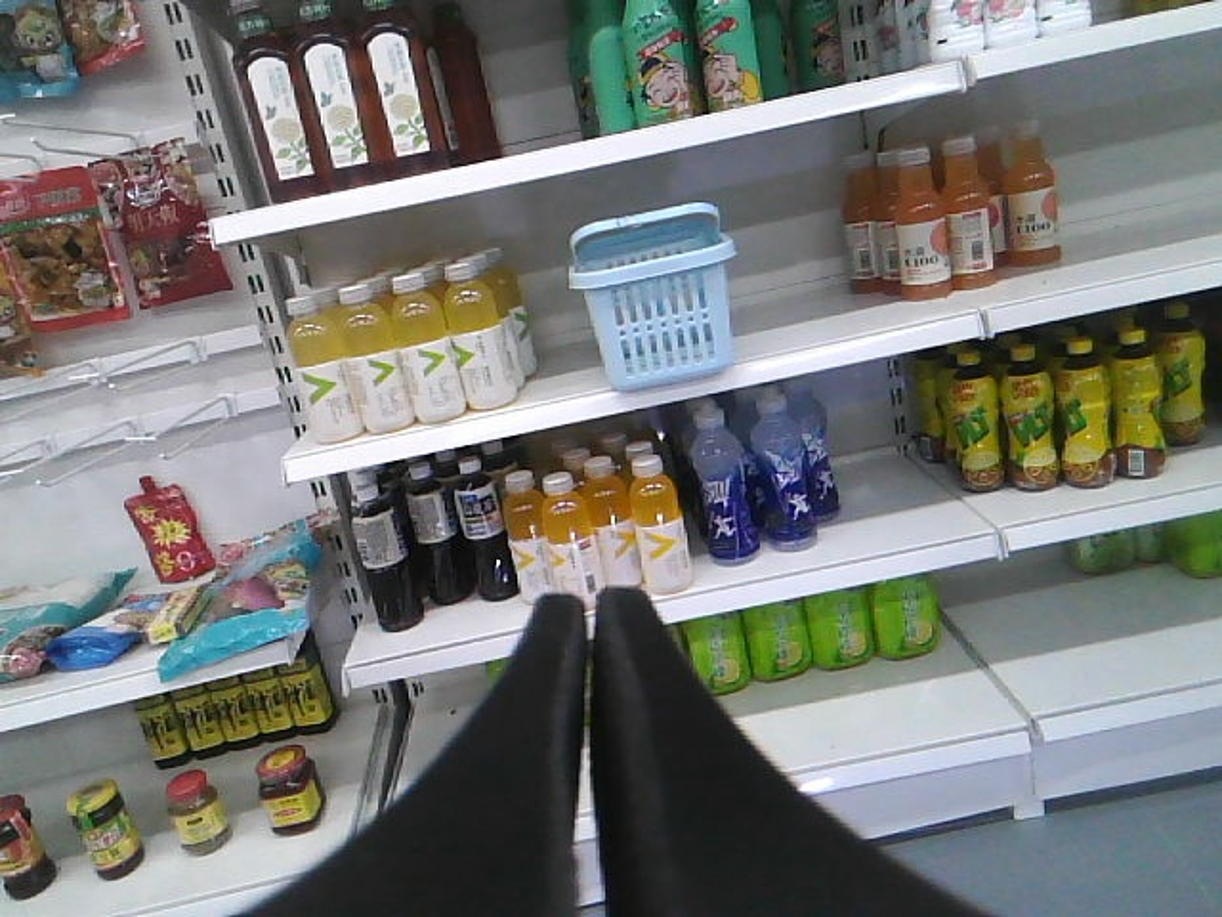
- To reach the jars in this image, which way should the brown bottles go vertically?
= down
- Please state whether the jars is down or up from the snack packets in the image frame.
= down
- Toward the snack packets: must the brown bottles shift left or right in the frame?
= left
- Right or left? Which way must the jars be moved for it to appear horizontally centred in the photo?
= right
